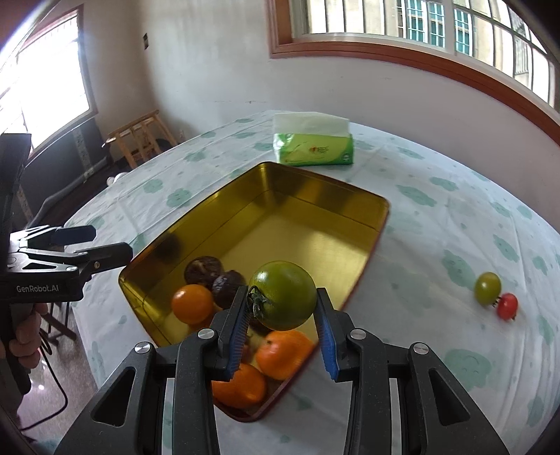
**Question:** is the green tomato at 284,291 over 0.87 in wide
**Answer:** yes

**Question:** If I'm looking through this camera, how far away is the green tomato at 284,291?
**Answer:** 98 mm

